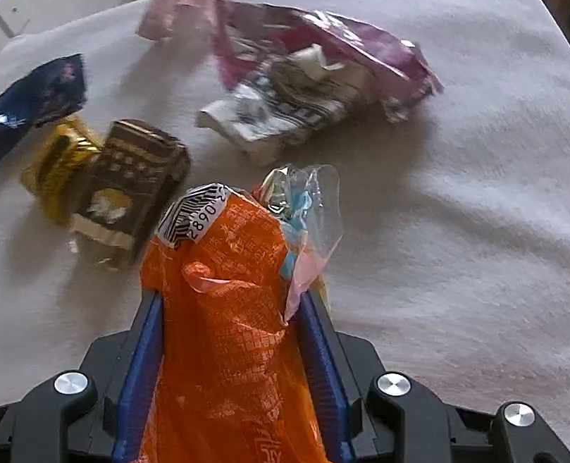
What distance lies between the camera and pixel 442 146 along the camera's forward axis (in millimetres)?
228

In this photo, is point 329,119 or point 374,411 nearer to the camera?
point 374,411

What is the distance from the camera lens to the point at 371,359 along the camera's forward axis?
0.091m

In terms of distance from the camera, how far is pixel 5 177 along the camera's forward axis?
293mm

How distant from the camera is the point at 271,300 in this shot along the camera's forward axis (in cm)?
11.0

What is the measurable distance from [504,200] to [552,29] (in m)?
0.156

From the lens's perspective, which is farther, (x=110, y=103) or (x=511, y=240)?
(x=110, y=103)

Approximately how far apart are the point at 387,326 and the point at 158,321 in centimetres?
12.2

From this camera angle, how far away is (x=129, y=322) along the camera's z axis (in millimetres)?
221

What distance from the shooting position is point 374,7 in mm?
287

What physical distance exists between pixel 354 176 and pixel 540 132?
11.8cm

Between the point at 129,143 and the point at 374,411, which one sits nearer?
the point at 374,411

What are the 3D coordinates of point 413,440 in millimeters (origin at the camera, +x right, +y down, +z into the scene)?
(22, 35, 65)

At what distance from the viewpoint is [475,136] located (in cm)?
22.6

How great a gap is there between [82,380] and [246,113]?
0.565ft

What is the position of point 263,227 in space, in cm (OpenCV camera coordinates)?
(-0.6, -0.1, 11.7)

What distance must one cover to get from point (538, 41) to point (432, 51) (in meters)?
0.084

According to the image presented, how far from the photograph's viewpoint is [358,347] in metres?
0.095

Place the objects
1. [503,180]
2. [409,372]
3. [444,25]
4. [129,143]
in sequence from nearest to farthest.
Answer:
1. [409,372]
2. [503,180]
3. [129,143]
4. [444,25]

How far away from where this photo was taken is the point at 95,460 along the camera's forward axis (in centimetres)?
6.2

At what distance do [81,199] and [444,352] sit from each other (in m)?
0.212

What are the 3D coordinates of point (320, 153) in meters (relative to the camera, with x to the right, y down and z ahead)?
(0.021, -0.043, 0.243)

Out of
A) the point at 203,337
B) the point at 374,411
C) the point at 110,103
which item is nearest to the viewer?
the point at 374,411
